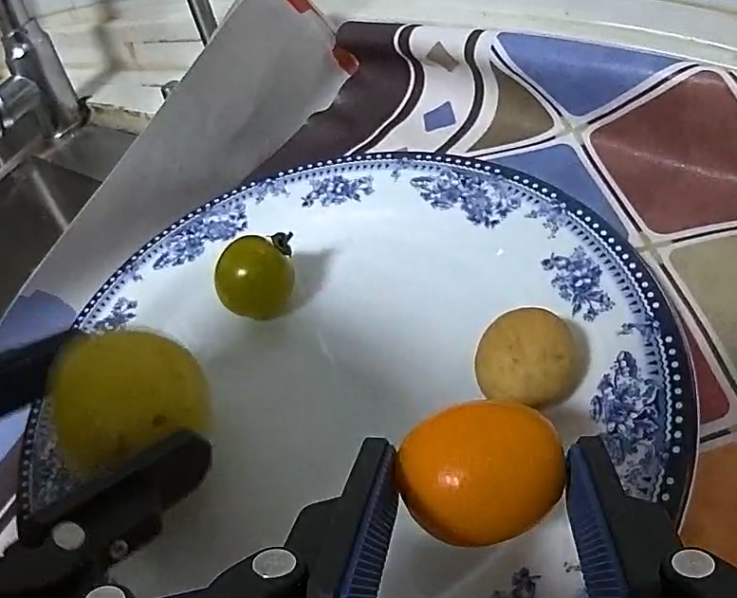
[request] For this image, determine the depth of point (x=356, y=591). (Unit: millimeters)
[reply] 81 mm
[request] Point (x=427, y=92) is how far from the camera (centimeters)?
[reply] 27.8 cm
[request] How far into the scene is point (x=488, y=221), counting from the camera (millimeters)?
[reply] 204 mm
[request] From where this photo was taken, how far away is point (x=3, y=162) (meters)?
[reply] 0.462 m
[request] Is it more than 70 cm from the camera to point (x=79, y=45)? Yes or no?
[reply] no
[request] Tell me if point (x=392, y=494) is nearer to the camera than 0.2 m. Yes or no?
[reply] yes
